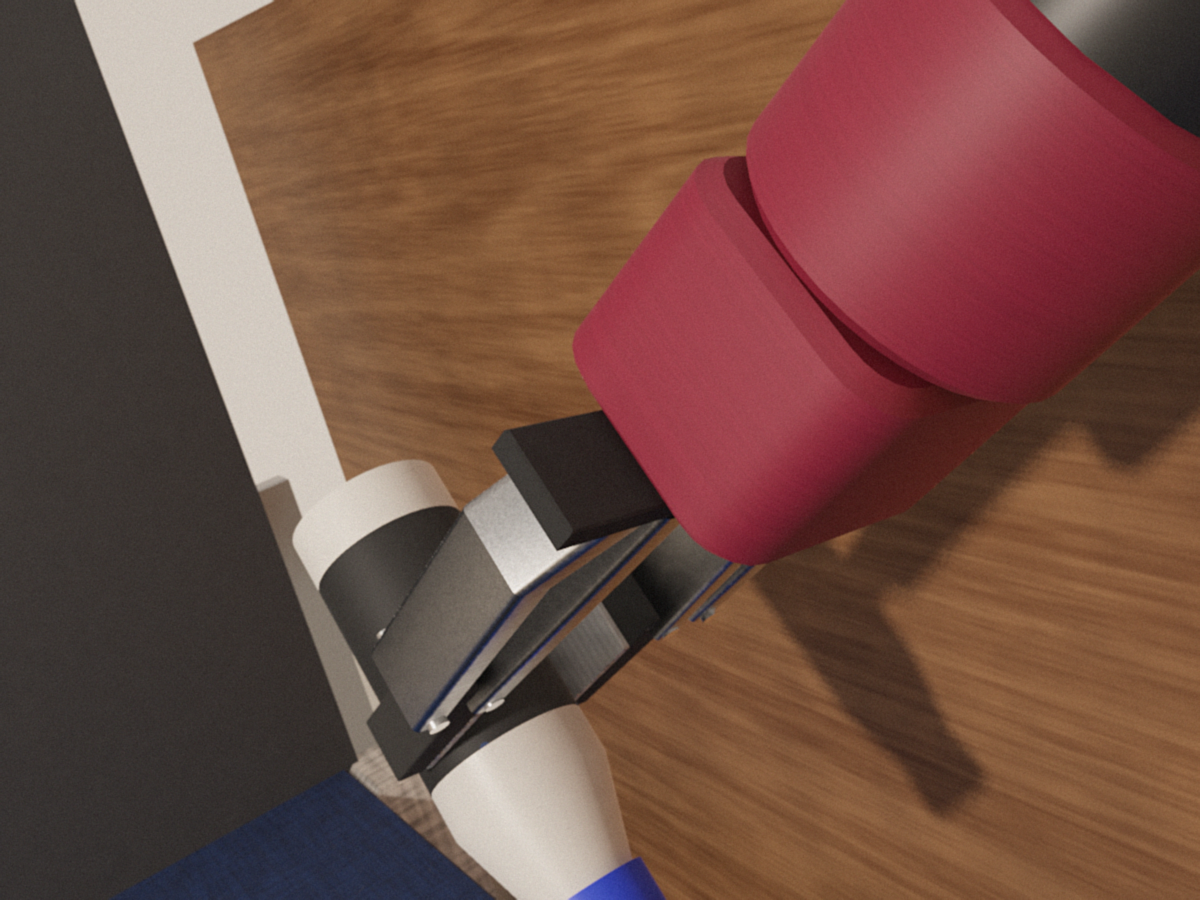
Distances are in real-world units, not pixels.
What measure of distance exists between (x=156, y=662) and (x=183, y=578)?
5.5 cm

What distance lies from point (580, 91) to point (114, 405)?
435mm

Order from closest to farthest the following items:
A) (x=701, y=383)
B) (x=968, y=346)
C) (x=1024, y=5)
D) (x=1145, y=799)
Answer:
(x=1024, y=5) < (x=968, y=346) < (x=701, y=383) < (x=1145, y=799)

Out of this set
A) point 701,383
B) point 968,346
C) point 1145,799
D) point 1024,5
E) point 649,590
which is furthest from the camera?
point 1145,799

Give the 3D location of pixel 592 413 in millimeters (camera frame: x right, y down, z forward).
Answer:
(-1, -7, 231)

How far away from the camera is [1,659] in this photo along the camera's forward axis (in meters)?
0.772

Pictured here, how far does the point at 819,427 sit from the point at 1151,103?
64mm

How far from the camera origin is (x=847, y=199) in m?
0.188

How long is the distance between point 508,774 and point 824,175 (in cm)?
16.7

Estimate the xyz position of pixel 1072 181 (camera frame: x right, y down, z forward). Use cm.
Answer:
(6.2, -3.5, 17.1)

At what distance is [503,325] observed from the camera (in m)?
0.608

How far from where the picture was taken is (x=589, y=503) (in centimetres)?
21.6

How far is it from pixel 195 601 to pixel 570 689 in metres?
0.559

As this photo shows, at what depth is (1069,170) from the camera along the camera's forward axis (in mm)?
171

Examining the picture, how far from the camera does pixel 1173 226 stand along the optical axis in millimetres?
176

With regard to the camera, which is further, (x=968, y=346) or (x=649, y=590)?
(x=649, y=590)

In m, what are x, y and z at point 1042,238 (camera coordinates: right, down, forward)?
(0.060, -0.029, 0.177)

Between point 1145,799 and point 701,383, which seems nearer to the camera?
point 701,383

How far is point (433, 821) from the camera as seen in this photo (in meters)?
0.887

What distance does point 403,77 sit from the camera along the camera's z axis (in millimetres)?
594

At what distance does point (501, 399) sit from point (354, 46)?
0.183 meters

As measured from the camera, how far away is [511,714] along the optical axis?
1.000 feet

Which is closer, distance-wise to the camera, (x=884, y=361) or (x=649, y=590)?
(x=884, y=361)
